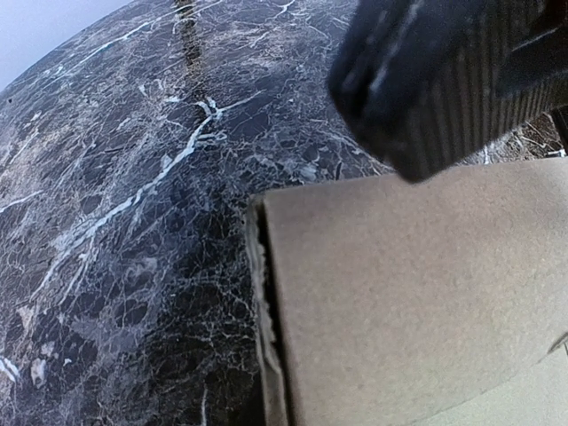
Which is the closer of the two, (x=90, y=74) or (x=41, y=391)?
(x=41, y=391)

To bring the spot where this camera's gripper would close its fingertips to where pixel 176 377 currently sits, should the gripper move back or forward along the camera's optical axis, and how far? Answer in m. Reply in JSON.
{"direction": "forward", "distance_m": 0.030}

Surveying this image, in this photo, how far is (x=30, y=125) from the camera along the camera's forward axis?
23.2cm

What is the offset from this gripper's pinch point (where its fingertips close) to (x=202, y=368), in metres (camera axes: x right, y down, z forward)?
(-0.036, 0.017, 0.033)

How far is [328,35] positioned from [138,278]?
32.3 cm

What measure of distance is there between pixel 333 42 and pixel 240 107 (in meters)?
0.161

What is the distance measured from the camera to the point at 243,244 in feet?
0.533

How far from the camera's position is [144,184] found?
0.608 feet

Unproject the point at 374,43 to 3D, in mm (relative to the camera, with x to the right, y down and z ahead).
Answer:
(10, -17, 26)

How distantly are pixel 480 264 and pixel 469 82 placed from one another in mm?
53

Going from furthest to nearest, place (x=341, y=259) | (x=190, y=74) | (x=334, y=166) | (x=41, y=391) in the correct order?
(x=190, y=74) > (x=334, y=166) > (x=41, y=391) > (x=341, y=259)

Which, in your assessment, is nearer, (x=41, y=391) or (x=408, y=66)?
(x=408, y=66)

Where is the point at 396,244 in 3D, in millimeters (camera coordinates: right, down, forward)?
(27, 7, 65)

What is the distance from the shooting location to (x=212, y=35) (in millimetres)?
311

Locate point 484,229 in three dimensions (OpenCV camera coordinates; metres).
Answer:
(0.054, 0.004, 0.067)

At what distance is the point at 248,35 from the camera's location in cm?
30.8

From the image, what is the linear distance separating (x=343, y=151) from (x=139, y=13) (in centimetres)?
43.5

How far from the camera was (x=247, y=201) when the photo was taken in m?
0.178

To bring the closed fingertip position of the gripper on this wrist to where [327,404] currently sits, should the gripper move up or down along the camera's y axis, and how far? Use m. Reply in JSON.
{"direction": "up", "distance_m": 0.021}

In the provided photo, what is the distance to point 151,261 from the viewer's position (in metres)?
0.156

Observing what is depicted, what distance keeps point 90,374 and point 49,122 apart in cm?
23.9

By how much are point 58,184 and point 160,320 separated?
0.139 metres

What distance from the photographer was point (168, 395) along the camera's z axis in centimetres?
11.8

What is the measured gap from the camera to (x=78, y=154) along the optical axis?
0.667ft

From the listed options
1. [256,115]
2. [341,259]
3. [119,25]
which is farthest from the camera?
[119,25]

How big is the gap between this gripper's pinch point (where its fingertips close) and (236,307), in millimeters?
56

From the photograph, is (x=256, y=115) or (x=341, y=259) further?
(x=256, y=115)
